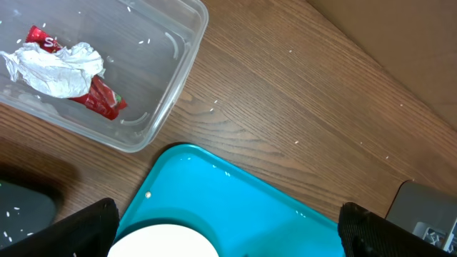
To aim directly at the white tissue, the end effector must shift, in its own camera frame, up.
The side of the gripper that the white tissue is on is the left.
Ignoring sideways offset, the red wrapper is ahead of the fingertips along the approach axis by 21.2 cm.
The white tissue lies ahead of the gripper tips, along the gripper axis, by 19.6 cm.
Relative to the end effector, the red wrapper falls on the left.
